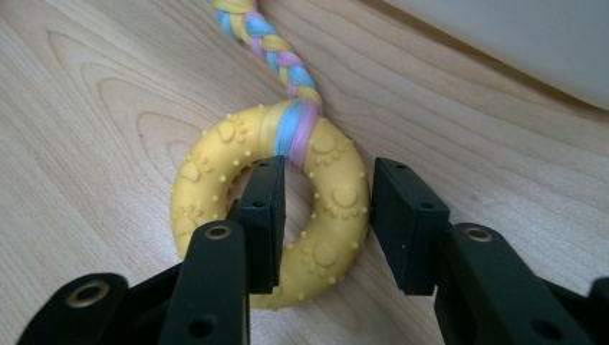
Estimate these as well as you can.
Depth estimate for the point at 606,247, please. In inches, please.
Around 4.1 in

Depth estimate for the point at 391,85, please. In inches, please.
Around 5.0 in

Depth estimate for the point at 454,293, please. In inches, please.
Around 2.5 in

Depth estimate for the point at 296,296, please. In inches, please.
Around 3.4 in

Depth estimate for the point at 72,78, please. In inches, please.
Around 5.8 in

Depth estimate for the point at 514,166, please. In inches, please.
Around 4.5 in

